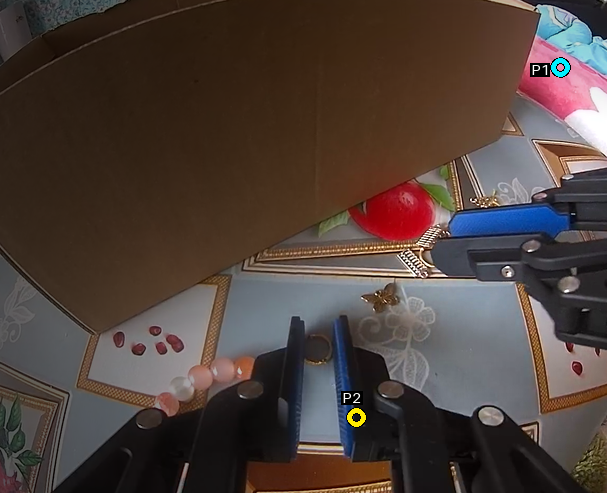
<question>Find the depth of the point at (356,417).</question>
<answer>Roughly 0.072 metres.</answer>
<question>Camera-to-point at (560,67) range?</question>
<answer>Roughly 0.284 metres.</answer>
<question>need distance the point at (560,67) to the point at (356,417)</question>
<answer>Roughly 0.491 metres.</answer>
